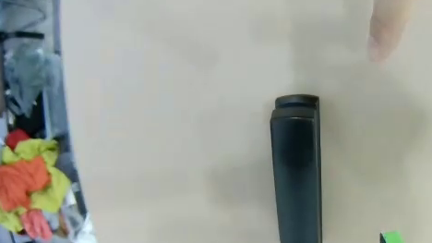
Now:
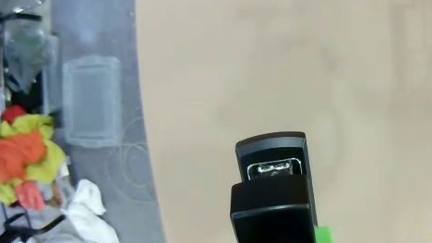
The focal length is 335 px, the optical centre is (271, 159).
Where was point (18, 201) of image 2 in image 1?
[24, 230]
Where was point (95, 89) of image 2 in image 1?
hidden
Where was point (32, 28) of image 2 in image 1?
[32, 46]
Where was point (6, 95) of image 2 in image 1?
[7, 119]
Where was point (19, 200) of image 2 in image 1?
[25, 228]
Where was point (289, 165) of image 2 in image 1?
moved
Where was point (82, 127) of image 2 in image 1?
hidden
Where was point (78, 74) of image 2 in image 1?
hidden
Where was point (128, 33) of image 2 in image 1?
hidden
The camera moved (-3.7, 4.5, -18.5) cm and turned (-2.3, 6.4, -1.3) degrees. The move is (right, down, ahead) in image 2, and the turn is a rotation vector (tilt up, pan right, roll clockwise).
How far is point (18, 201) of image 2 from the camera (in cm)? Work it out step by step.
Match in image 1: (24, 230)
Lens distortion: too large to triangulate
Depth by eye ~ 126.8 cm
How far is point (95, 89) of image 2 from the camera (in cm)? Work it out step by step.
Match in image 1: hidden, so can't triangulate
Depth by eye ~ 126.7 cm
